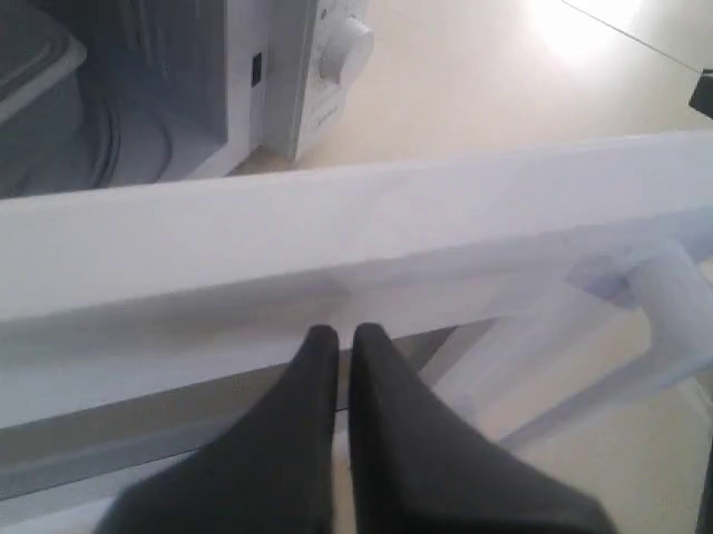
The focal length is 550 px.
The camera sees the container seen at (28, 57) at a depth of 0.277 m.
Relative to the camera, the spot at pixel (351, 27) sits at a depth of 0.347 m.
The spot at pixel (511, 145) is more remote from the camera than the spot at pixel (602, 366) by 0.113 m.
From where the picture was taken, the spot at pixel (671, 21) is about 0.682 m away.
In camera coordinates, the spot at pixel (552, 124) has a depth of 0.543 m.
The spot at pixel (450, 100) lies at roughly 0.538 m from the camera.
